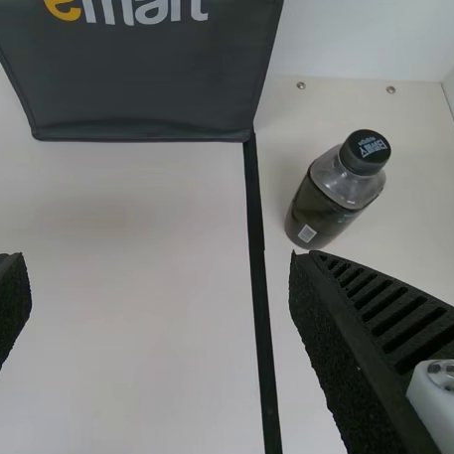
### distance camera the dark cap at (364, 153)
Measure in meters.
~0.334 m.

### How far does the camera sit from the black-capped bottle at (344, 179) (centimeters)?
~35.6 cm.

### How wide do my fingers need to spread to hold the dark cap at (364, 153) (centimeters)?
~3.8 cm.

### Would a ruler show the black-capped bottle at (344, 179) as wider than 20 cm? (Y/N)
N.

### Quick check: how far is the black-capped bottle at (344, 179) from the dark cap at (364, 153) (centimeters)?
~3.1 cm.

